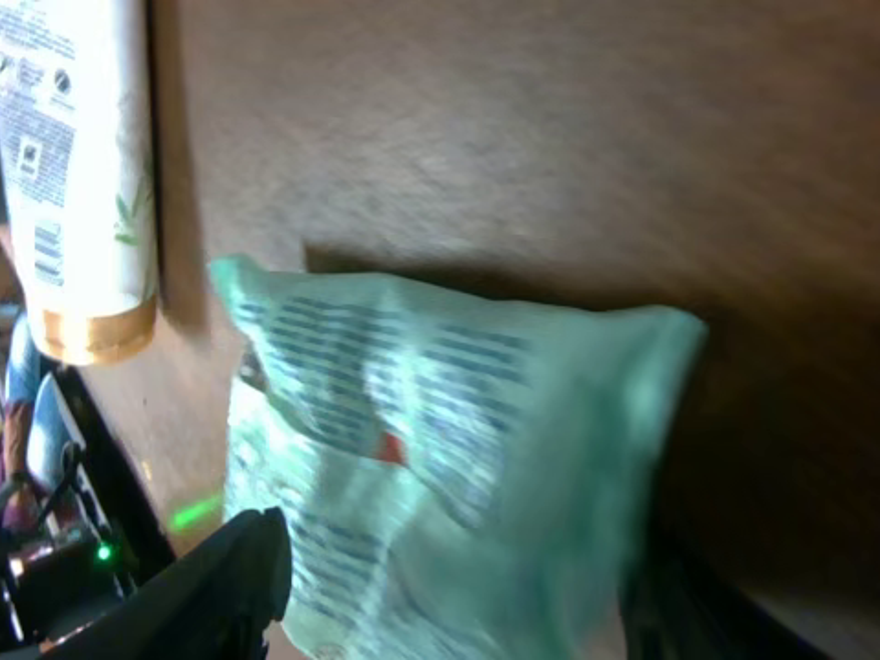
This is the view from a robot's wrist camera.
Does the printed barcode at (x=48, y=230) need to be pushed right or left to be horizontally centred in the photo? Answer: right
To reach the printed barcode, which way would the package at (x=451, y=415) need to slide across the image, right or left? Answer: left
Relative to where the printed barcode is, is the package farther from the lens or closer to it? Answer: closer
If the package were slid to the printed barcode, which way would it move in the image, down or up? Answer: up
